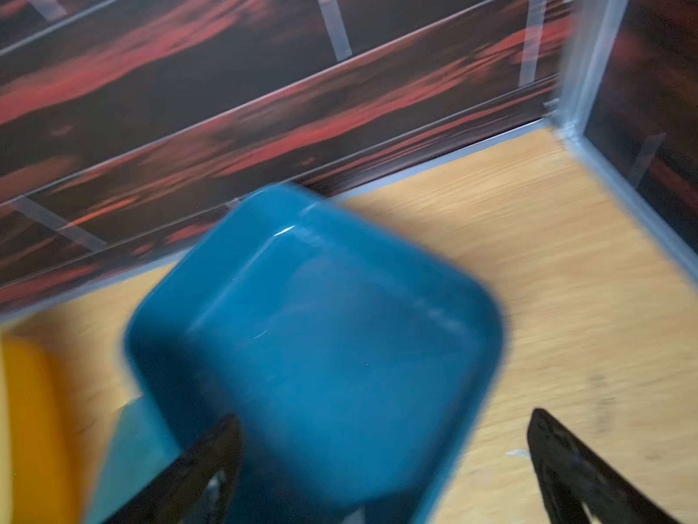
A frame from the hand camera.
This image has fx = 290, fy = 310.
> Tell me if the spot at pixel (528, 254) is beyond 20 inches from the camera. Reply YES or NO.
NO
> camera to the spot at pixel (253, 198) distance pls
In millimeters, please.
383
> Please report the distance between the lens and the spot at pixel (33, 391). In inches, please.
16.1
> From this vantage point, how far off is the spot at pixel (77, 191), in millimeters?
416
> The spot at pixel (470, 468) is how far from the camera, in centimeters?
22.7
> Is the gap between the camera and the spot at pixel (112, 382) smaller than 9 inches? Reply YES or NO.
NO
